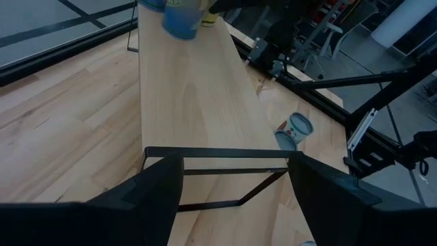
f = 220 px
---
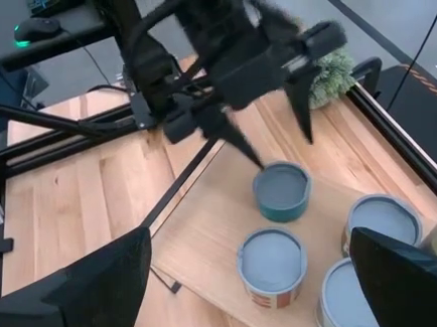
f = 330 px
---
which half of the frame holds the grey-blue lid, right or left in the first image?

right

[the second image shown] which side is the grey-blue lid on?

right

